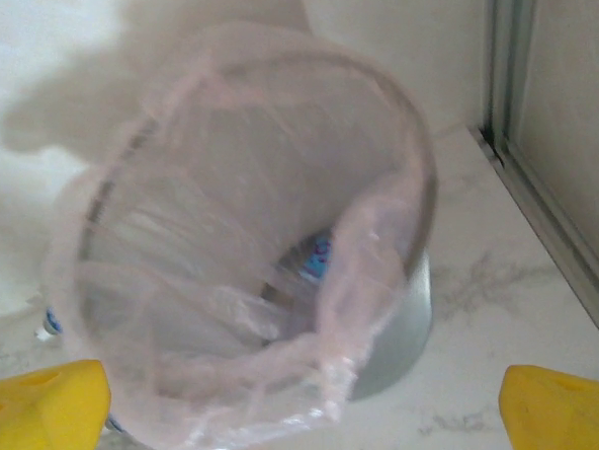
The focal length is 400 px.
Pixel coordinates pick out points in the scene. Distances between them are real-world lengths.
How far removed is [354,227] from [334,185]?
0.210 meters

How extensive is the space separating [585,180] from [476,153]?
0.450ft

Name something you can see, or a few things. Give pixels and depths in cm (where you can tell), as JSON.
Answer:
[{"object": "grey bin", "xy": [394, 338]}, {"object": "metal frame post", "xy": [504, 75], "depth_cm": 45.5}, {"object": "blue-labelled bottle", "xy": [318, 257], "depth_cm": 49.2}]

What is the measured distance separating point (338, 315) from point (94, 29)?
316 millimetres

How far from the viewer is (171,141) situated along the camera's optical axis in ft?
1.096

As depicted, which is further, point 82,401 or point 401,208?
point 401,208

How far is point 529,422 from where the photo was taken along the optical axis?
0.269 ft

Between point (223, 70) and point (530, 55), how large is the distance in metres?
0.328

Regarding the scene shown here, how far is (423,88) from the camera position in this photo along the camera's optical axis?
477 mm

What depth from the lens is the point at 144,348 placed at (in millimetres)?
234

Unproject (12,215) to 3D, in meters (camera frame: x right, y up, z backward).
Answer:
(-0.352, 0.012, -0.487)

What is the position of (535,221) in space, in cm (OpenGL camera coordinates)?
(27.9, 0.4, -46.6)

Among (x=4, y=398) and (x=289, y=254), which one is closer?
(x=4, y=398)

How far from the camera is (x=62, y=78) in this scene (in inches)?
14.16

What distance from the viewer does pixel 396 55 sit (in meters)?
0.429

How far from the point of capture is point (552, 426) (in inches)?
2.95

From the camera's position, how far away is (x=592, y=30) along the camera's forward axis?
317 mm

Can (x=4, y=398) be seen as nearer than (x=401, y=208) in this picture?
Yes
